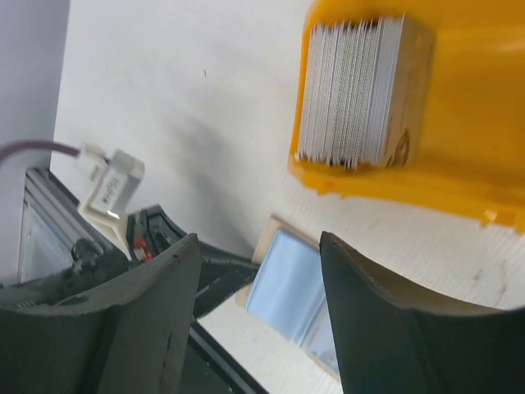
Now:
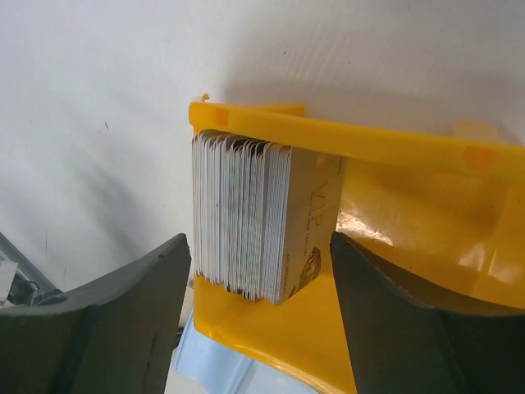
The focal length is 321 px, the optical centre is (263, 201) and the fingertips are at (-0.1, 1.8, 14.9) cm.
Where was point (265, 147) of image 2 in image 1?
[379, 19]
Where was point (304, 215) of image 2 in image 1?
[404, 86]
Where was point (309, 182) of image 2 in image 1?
[410, 56]
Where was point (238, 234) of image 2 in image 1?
[347, 101]
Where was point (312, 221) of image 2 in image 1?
[408, 100]
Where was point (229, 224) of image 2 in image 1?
[339, 96]
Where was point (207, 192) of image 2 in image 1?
[321, 72]
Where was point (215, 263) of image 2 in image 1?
[320, 138]
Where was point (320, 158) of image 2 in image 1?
[418, 38]
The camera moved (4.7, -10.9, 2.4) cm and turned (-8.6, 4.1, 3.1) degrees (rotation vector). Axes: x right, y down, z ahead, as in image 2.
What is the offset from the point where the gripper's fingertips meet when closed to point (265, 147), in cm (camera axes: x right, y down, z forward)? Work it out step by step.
Same point in image 1: (379, 19)
Lens distortion: small
Without the rotation = (379, 19) rotated by (8.6, -4.1, -3.1) degrees = (352, -52)
Disparity in y = -52 - 147 = -199 px
Pixels from centre = -52 - 201 = -253 px
Depth = (focal length * move down - pixels from centre * move ahead) / disparity = (321 * (-10.9) - (-253) * 2.4) / (-199) = (-3498.9 - (-607.2)) / (-199) = -2891.7 / (-199) = 14.5 cm
Right of the camera = (x - centre x) * depth / focal length = (265 - 263) * 14.5 / 321 = 0.1 cm
Down from the camera = (y - centre y) * depth / focal length = (147 - 201) * 14.5 / 321 = -2.4 cm
From the fingertips = (right, down, depth) - fingertips = (0.1, -2.4, 14.5) - (-0.1, 1.8, 14.9) = (0.2, -4.2, -0.4) cm
Between the fingers? no
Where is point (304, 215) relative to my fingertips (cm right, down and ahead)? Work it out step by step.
Same point in image 1: (404, 86)
Lens distortion: small
Without the rotation = (404, 86) rotated by (8.6, -4.1, -3.1) degrees = (378, 25)
Disparity in y = 25 - 215 = -190 px
Pixels from centre = 25 - 201 = -176 px
Depth = (focal length * move down - pixels from centre * move ahead) / disparity = (321 * (-10.9) - (-176) * 2.4) / (-190) = (-3498.9 - (-422.4)) / (-190) = -3076.5 / (-190) = 16.2 cm
Right of the camera = (x - centre x) * depth / focal length = (304 - 263) * 16.2 / 321 = 2.1 cm
Down from the camera = (y - centre y) * depth / focal length = (215 - 201) * 16.2 / 321 = 0.7 cm
From the fingertips = (right, down, depth) - fingertips = (2.1, 0.7, 16.2) - (-0.1, 1.8, 14.9) = (2.2, -1.1, 1.3) cm
Between the fingers? no
